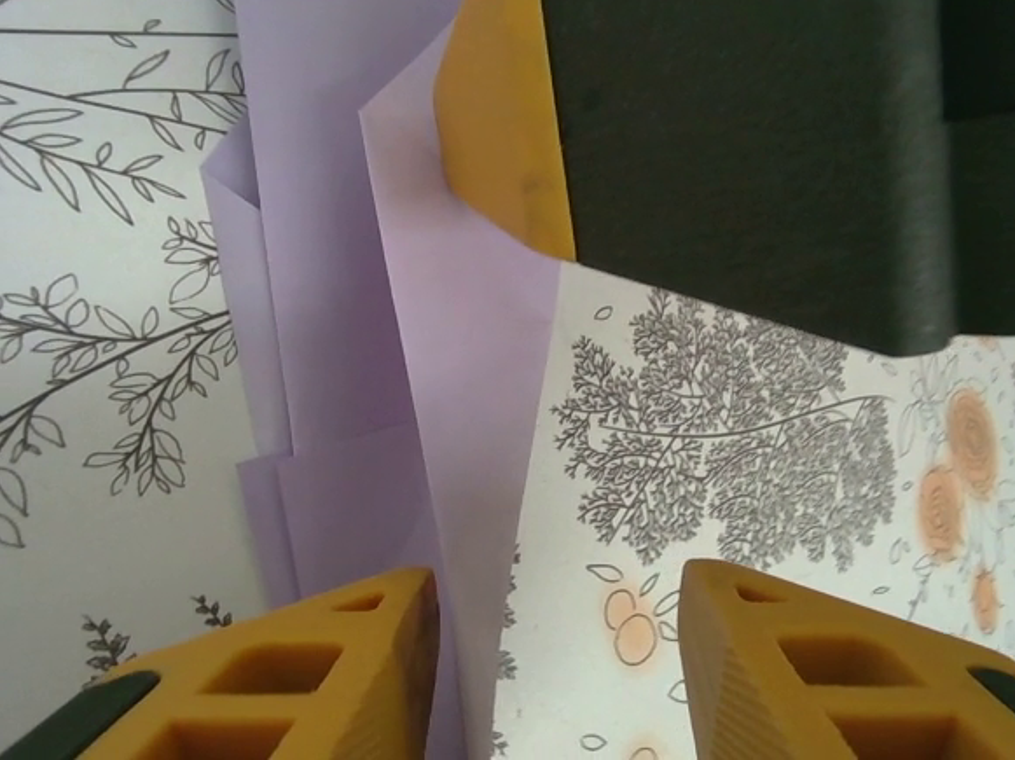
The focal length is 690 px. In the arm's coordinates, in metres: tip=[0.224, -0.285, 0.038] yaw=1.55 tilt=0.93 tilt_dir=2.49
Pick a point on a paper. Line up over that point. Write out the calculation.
Paper: pixel (495, 336)
Going straight down, the gripper lands at: (450, 584)
Offset right in the image ≈ 0.007 m
Offset up in the image ≈ 0.044 m
Image right, in the arm's axes = (cos(yaw), sin(yaw)) = (cos(1.55), sin(1.55)) = (0.021, 1.000)
Image up, in the arm's axes = (-sin(yaw), cos(yaw)) = (-1.000, 0.021)
Move = offset right · image right + offset up · image up = 0.007 · (0.021, 1.000) + 0.044 · (-1.000, 0.021) = (-0.044, 0.008) m
Target = tip + move = (0.224, -0.285) + (-0.044, 0.008) = (0.180, -0.277) m
Length of the move = √((-0.044)² + 0.008²) = 0.045 m
Lined up already (within 0.02 m)? 0.045 ≥ 0.02, so no
